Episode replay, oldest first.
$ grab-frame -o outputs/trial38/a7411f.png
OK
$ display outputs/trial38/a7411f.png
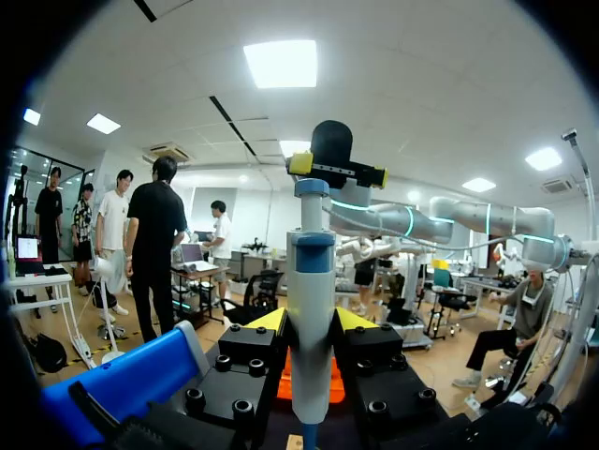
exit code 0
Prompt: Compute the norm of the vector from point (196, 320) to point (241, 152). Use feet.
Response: 9.4

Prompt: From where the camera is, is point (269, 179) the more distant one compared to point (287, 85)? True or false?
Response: true

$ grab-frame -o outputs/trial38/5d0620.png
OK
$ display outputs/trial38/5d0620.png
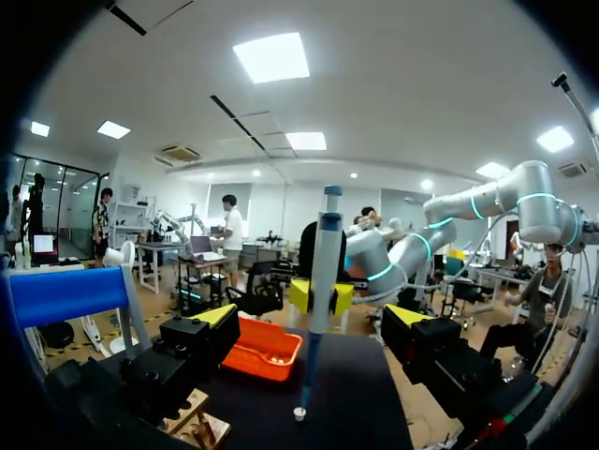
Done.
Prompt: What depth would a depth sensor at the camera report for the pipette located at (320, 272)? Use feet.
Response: 0.6

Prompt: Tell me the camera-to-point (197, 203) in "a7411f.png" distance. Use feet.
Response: 18.0

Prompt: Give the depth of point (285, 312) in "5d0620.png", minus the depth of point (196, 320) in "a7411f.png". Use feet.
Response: 2.1

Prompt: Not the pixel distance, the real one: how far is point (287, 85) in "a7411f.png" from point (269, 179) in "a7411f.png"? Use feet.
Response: 10.2

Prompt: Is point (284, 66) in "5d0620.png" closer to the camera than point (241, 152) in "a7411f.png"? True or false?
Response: true

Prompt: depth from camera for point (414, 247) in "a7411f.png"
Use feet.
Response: 6.4

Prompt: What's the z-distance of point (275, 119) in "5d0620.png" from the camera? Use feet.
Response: 7.8

